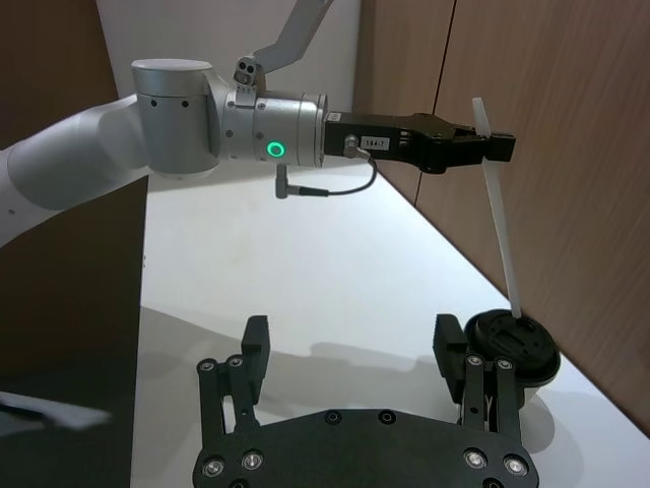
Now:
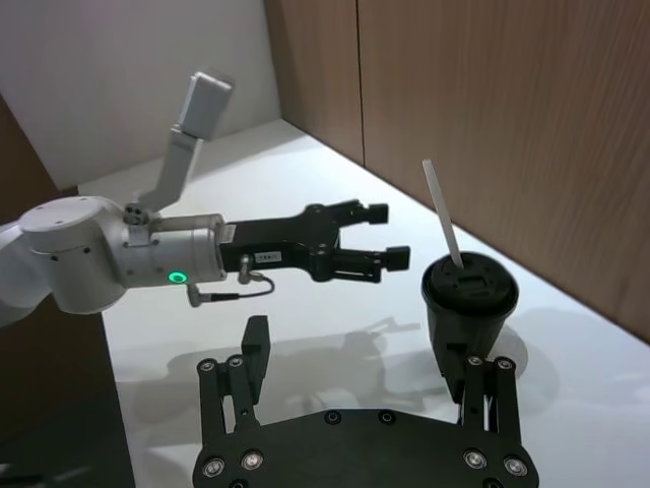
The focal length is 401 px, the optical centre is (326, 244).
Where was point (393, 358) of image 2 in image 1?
[402, 379]
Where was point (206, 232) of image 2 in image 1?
moved
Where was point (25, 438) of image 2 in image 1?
[37, 379]
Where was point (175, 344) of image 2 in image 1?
[197, 316]
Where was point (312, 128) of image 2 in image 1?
hidden
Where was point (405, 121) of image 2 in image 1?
hidden
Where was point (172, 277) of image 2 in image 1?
moved
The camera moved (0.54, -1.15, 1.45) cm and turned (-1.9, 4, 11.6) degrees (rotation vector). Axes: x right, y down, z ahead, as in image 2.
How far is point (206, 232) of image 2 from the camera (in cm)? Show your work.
Match in image 1: it moved, so can't triangulate
Estimated depth ≈ 32.0 cm
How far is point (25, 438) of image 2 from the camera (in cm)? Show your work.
Match in image 1: (37, 379)
Lens distortion: small
Without the rotation = (37, 379) rotated by (1.9, -4, -11.6) degrees = (31, 431)
Shift in y = 431 - 438 = -7 px, too small to triangulate
Estimated depth ≈ 119.0 cm
